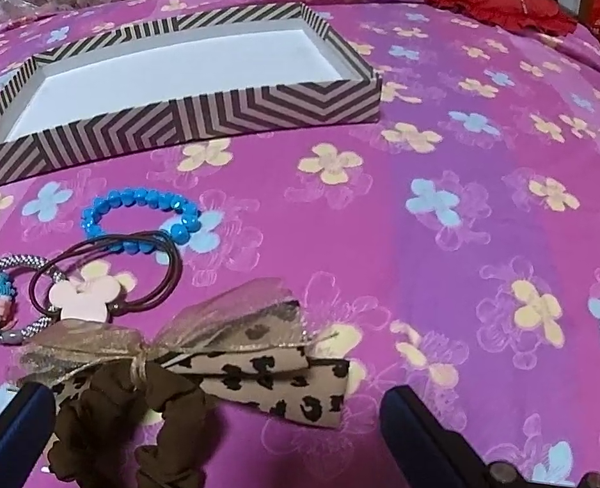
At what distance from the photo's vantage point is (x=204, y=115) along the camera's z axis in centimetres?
24.5

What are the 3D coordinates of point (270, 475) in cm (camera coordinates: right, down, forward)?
(-0.7, 8.5, 12.6)

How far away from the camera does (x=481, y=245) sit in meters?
0.20

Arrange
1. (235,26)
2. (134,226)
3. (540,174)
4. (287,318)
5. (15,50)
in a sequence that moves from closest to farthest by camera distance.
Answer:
1. (287,318)
2. (134,226)
3. (540,174)
4. (235,26)
5. (15,50)

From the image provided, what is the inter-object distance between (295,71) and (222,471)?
0.32m

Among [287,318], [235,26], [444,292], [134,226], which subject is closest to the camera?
[287,318]

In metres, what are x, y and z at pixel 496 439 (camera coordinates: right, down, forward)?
(0.088, 0.077, 0.136)

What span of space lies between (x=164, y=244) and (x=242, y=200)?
5.5cm

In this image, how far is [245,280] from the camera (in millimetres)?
185

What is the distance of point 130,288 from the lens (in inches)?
7.08

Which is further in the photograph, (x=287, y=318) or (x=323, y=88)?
(x=323, y=88)

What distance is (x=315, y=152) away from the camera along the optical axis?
10.01 inches

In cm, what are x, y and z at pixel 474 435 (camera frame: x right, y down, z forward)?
(7.7, 7.5, 13.8)

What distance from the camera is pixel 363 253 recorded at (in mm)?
198

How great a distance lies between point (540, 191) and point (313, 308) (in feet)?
0.64

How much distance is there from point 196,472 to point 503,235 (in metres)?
0.20

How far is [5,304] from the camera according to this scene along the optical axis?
160 millimetres

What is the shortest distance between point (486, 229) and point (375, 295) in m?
0.09

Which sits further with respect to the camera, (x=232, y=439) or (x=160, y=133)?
(x=160, y=133)

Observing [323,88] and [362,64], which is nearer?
[323,88]

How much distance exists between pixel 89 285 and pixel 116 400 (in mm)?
74

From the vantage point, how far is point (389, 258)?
19.7 cm

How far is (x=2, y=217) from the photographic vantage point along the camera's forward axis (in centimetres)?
21.4
